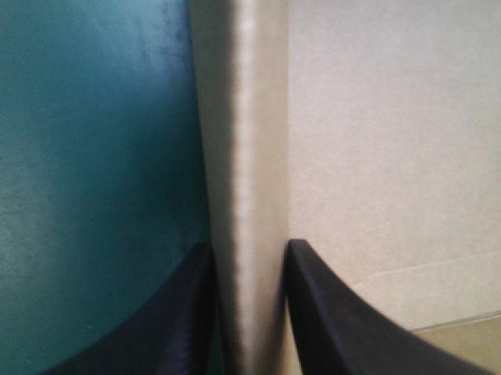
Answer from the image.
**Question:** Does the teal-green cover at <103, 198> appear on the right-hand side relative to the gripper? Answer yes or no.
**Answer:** no

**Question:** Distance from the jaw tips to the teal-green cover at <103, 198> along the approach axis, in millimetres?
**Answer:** ~52 millimetres

